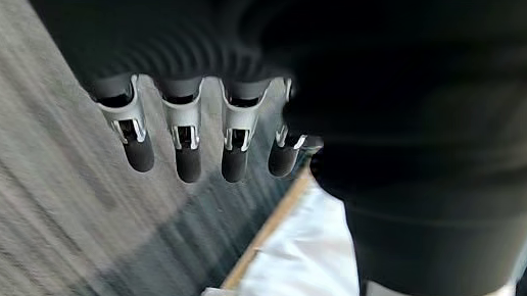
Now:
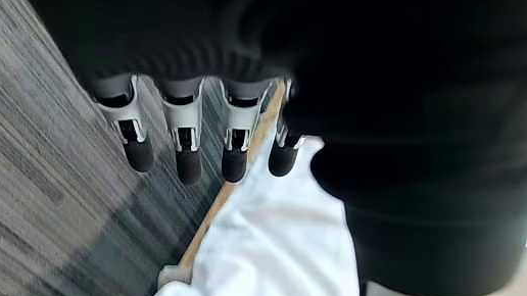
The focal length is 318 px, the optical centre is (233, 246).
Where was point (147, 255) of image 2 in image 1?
[184, 271]
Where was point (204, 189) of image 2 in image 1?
[248, 212]
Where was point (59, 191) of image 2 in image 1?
[113, 200]
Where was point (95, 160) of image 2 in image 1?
[150, 174]
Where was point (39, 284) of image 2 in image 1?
[82, 286]
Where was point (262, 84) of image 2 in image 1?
on the gripper
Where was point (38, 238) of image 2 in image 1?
[88, 241]
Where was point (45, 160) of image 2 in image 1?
[106, 169]
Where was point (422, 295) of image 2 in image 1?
on the gripper
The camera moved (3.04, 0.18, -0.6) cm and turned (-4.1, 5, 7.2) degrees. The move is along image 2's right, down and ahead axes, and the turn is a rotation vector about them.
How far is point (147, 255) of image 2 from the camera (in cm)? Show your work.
Match in image 1: (184, 271)
Lens distortion: small
Without the rotation = (184, 271) rotated by (4.1, -5, -7.2) degrees = (158, 256)
Shift in x = 158 − 147 = 11 px
Pixels from centre = 158 − 233 = -75 px
Depth = (focal length × move right − pixels from centre × move ahead) ÷ shift = (318 × 3.04 − (-75) × (-0.6)) ÷ 11 = (966.72 − 45) ÷ 11 = 921.72 ÷ 11 = 83.8 cm
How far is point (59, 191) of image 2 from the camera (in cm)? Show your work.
Match in image 1: (113, 200)
Lens distortion: small
Without the rotation = (113, 200) rotated by (4.1, -5, -7.2) degrees = (72, 192)
Shift in x = 72 − 59 = 13 px
Pixels from centre = 72 − 233 = -161 px
Depth = (focal length × move right − pixels from centre × move ahead) ÷ shift = (318 × 3.04 − (-161) × (-0.6)) ÷ 13 = (966.72 − 96.6) ÷ 13 = 870.12 ÷ 13 = 66.9 cm
